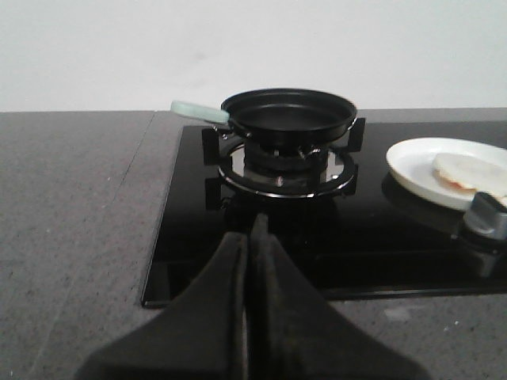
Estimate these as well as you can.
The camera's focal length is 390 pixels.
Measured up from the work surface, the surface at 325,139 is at 7.5 cm.
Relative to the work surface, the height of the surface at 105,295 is 0.0 cm.
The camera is 22.8 cm above the work surface.
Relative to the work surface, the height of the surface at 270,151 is 3.9 cm.
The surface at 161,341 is 17.6 cm above the work surface.
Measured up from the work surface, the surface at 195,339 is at 17.6 cm.
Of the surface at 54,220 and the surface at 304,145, the surface at 54,220 is lower.
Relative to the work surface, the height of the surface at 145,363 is 18.0 cm.
